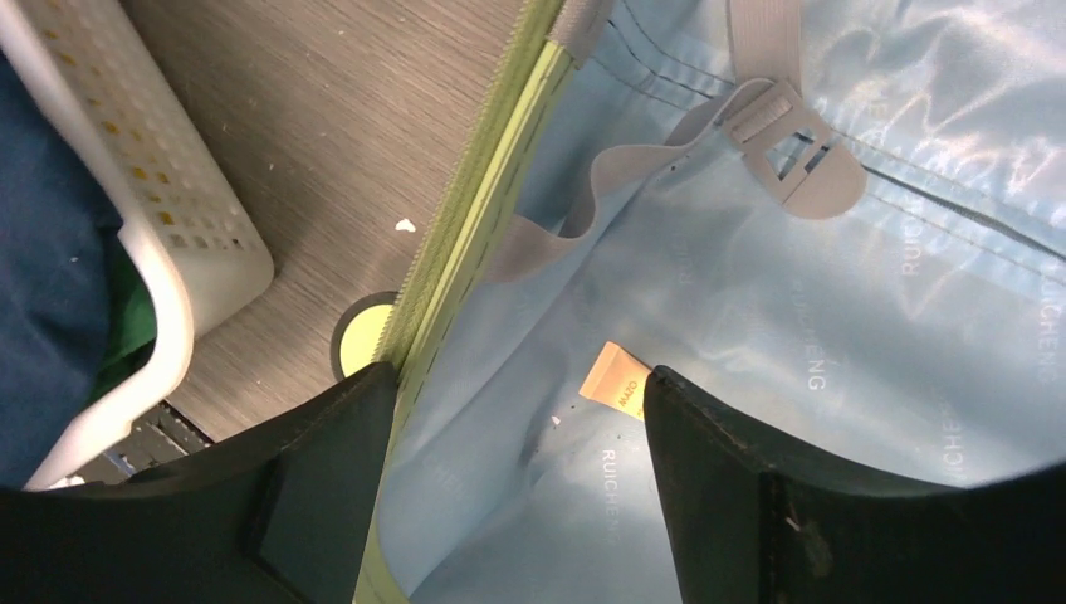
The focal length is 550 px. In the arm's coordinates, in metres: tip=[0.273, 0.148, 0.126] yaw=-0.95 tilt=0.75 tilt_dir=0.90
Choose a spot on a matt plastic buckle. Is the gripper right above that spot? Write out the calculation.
Matt plastic buckle: pixel (795, 154)
Spot straight below the gripper: (575, 312)
Error right in the picture: about 0.085 m
Error up in the picture: about 0.068 m
Picture right, in the arm's axes = (cos(yaw), sin(yaw)) = (cos(-0.95), sin(-0.95)) = (0.582, -0.813)
Picture up, in the arm's axes = (-sin(yaw), cos(yaw)) = (0.813, 0.582)
Move = error right * picture right + error up * picture up = 0.085 * (0.582, -0.813) + 0.068 * (0.813, 0.582) = (0.105, -0.030) m
Target = tip + move = (0.273, 0.148) + (0.105, -0.030) = (0.378, 0.118) m
Length of the move = sqrt(0.105^2 + (-0.030)^2) = 0.109 m
Lined up (within 0.02 m)? 0.109 >= 0.02, so no
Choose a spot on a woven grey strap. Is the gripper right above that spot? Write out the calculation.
Woven grey strap: pixel (756, 38)
Spot straight below the gripper: (575, 312)
Error right in the picture: about 0.069 m
Error up in the picture: about 0.110 m
Picture right, in the arm's axes = (cos(yaw), sin(yaw)) = (cos(-0.95), sin(-0.95)) = (0.582, -0.813)
Picture up, in the arm's axes = (-sin(yaw), cos(yaw)) = (0.813, 0.582)
Move = error right * picture right + error up * picture up = 0.069 * (0.582, -0.813) + 0.110 * (0.813, 0.582) = (0.130, 0.008) m
Target = tip + move = (0.273, 0.148) + (0.130, 0.008) = (0.403, 0.156) m
Length of the move = sqrt(0.130^2 + 0.008^2) = 0.130 m
Lined up (within 0.02 m)? 0.130 >= 0.02, so no
